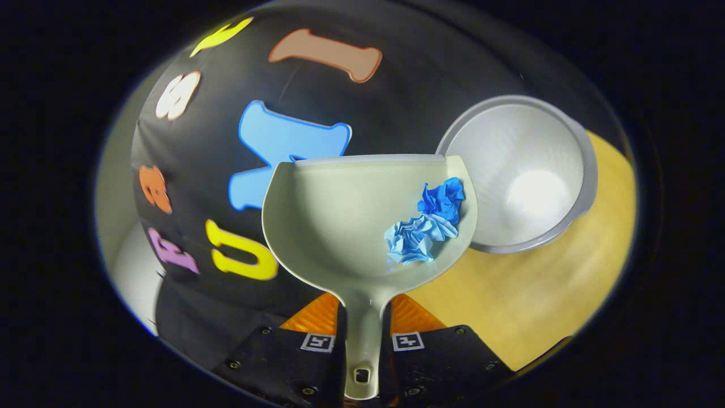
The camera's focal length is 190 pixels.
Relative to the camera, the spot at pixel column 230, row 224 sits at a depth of 0.50 meters.
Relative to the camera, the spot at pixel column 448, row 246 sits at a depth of 0.13 meters.
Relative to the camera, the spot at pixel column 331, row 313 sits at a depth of 0.09 meters.
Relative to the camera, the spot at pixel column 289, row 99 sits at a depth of 0.34 meters.
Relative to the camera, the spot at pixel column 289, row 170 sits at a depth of 0.16 meters.
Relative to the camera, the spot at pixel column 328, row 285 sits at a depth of 0.11 meters.
